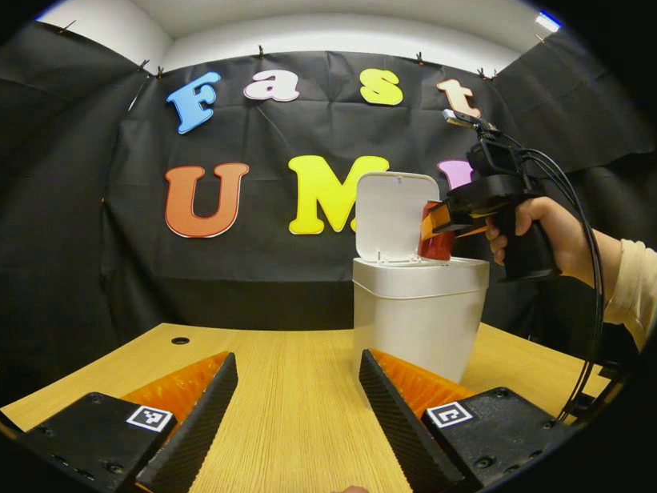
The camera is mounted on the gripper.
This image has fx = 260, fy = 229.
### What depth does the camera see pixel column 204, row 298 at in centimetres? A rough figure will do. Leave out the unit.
72

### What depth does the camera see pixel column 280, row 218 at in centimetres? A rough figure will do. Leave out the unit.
79

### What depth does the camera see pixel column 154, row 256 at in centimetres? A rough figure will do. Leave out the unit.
69

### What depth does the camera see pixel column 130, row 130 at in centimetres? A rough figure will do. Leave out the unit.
66

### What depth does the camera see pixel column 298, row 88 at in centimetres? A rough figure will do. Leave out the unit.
82

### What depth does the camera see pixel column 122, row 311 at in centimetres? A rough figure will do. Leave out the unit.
64

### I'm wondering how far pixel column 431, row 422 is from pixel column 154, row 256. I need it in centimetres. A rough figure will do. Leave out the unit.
86

